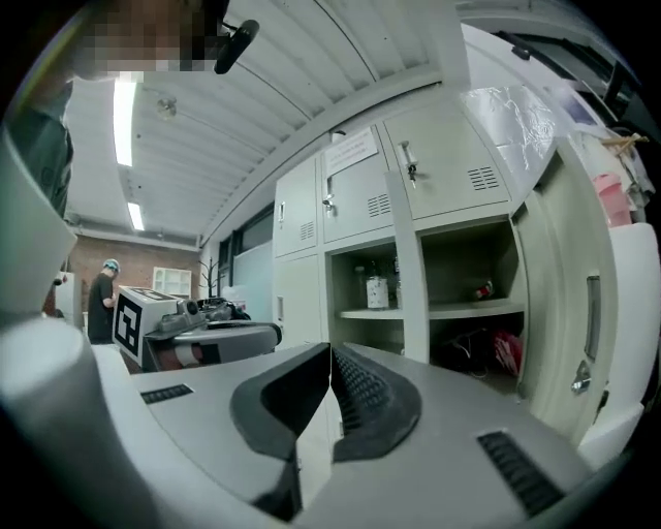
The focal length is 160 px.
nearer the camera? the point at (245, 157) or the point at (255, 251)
the point at (245, 157)
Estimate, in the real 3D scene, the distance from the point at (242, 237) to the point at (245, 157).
5.7 ft
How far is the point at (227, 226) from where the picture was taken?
9.3 ft
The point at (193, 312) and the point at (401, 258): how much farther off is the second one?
0.8 ft
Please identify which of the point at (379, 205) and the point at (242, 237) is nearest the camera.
the point at (379, 205)
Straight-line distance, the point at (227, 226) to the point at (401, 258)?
11.3 ft
